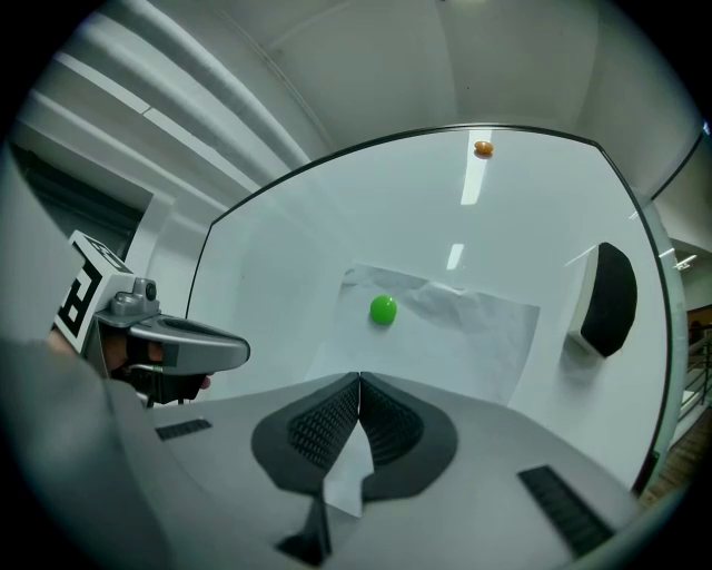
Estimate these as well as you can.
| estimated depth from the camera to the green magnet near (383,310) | 18 centimetres |
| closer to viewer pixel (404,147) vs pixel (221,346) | pixel (221,346) |
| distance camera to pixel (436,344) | 15 centimetres |
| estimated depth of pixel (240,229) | 38 centimetres |
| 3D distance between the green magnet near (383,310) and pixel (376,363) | 6 centimetres |
